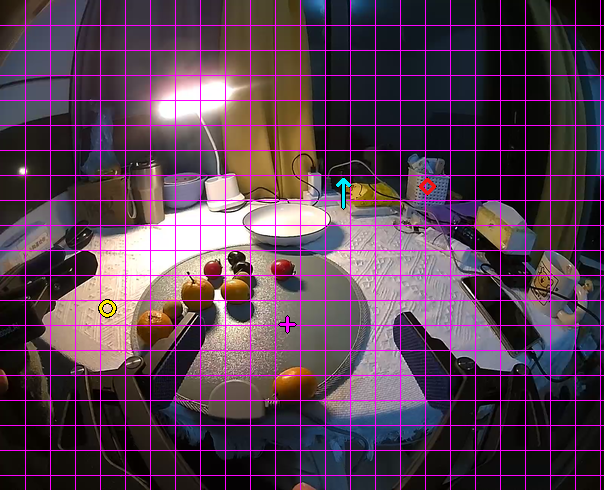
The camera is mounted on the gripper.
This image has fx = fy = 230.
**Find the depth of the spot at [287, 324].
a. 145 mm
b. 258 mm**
b

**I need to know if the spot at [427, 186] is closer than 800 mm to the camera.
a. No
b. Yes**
b

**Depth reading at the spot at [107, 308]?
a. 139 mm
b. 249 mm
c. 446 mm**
b

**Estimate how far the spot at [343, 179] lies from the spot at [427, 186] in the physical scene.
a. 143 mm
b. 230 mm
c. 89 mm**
b

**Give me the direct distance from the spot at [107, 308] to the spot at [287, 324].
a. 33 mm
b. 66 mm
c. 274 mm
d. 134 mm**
c

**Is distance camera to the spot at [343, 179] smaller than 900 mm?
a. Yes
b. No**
a

